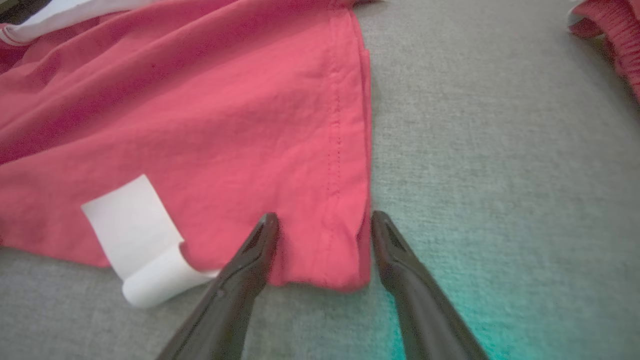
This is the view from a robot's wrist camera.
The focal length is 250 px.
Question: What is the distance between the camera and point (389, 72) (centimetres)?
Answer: About 14.4 cm

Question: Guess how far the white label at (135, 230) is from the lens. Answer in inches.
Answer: About 3.7 in

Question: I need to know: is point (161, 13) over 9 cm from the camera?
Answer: Yes

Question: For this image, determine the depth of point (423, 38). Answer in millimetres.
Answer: About 164 mm

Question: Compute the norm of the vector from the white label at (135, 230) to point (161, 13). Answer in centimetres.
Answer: About 16.3 cm

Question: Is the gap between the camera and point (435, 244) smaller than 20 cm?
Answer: Yes

